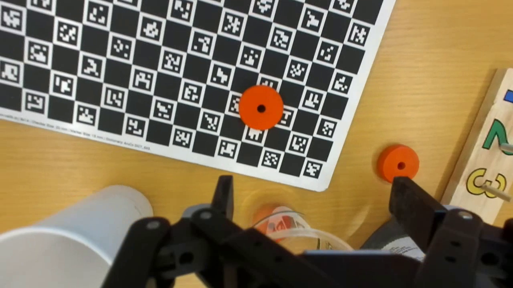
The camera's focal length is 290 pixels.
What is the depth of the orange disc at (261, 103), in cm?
23.2
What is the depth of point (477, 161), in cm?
27.8
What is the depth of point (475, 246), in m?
0.090
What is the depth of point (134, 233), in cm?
10.2
